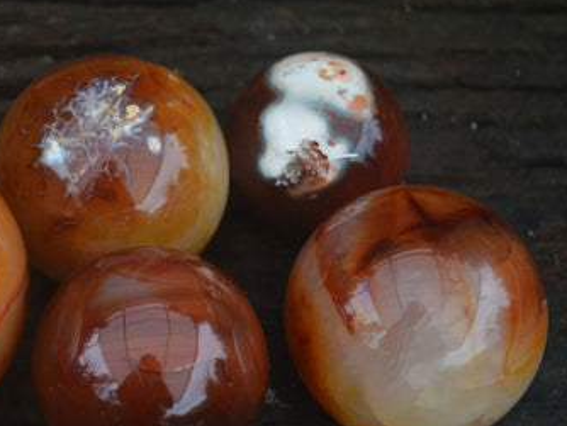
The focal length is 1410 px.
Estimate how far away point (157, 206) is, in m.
0.29
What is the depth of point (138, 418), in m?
0.26
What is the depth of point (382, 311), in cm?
27.2
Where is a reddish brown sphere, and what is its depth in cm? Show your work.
Position in the image: (415, 318)
Edge pixels: (316, 233), (513, 403)
Span in pixels = √((513 − 316)² + (403 − 233)²) = 260 px
Actual span ≈ 5.1 cm
Distance from the camera = focal length × actual span ÷ span in pixels = 1410 × 5.1 ÷ 260 = 27.7 cm
